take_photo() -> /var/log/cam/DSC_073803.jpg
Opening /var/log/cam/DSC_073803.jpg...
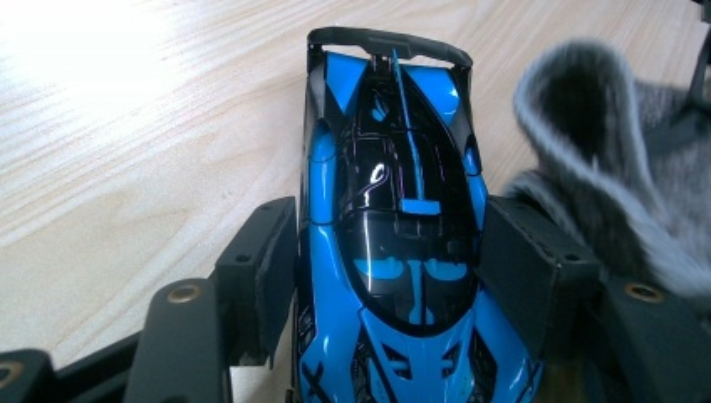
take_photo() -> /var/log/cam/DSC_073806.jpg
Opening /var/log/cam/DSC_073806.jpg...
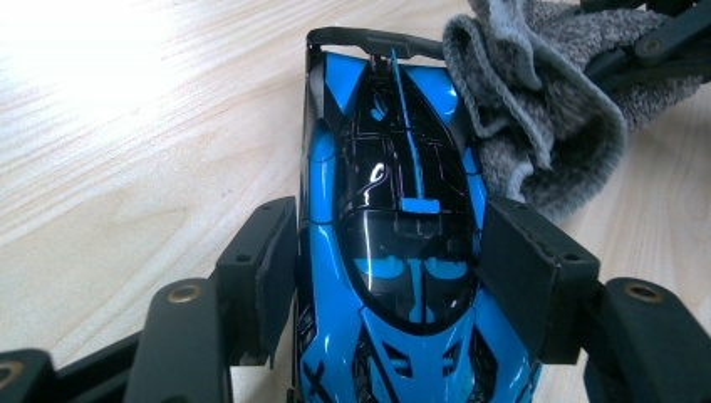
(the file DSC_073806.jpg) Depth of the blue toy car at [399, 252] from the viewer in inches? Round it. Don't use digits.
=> four inches
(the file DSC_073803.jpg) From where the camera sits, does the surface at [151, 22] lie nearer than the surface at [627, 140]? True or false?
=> false
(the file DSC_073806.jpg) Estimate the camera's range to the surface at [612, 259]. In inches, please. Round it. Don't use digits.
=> six inches
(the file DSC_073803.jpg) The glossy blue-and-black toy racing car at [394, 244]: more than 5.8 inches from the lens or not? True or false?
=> false
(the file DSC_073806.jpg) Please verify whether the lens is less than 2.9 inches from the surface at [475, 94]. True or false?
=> false
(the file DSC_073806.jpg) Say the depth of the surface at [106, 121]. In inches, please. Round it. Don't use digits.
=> six inches
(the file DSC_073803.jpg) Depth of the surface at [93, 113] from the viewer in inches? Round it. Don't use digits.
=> six inches
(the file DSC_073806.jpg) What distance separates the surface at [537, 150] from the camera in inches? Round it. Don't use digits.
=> five inches
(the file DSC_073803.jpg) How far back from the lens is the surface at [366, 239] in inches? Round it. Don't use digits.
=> four inches
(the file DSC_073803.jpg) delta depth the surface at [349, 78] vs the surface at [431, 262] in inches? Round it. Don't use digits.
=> one inch
